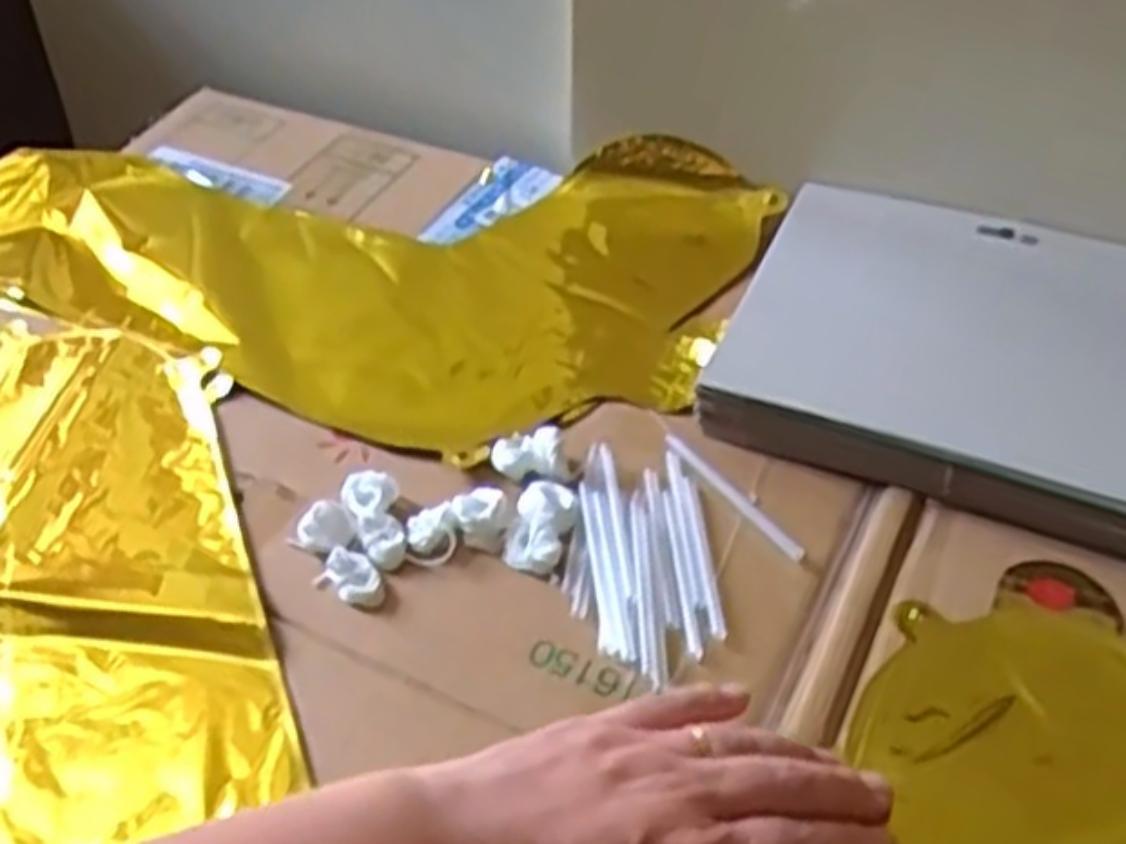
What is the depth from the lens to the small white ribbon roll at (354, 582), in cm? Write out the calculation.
Edge pixels: (324, 563), (386, 595)
Actual size across the view ≈ 2.7 cm
Size in the image = √((386 − 324)² + (595 − 563)²) = 70 px
Focal length ≈ 1230 px
Distance = focal length × actual size / size in the image = 1230 × 2.7 / 70 = 47.4 cm
